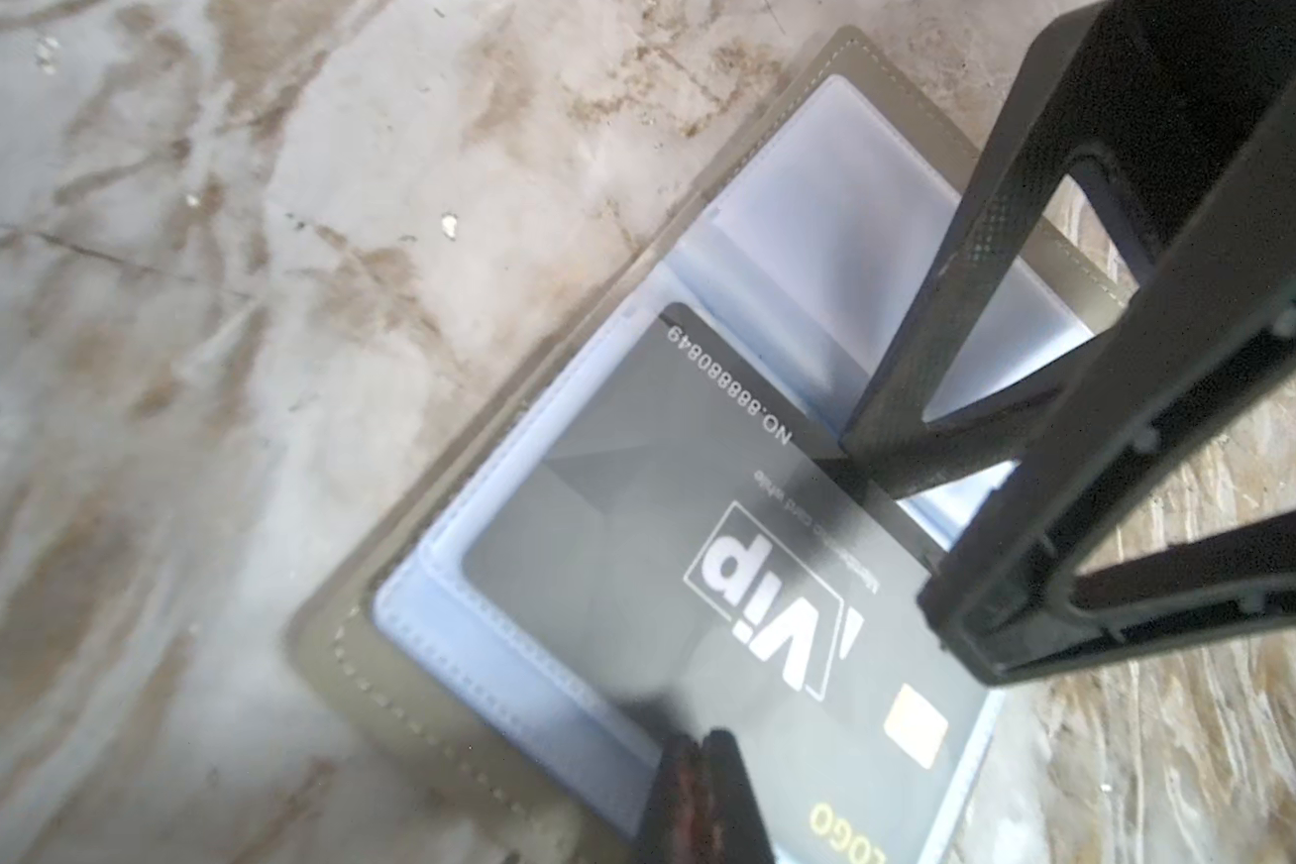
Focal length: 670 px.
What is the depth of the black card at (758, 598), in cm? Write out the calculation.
Real size: about 8.1 cm
Edges: (564, 433), (955, 767)
Size in the image = sqrt((955 - 564)^2 + (767 - 433)^2) = 514 px
Distance from the camera = focal length * real size / size in the image = 670 * 8.1 / 514 = 10.6 cm
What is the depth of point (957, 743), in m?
0.110
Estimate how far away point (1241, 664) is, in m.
0.164
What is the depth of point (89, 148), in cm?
9.5
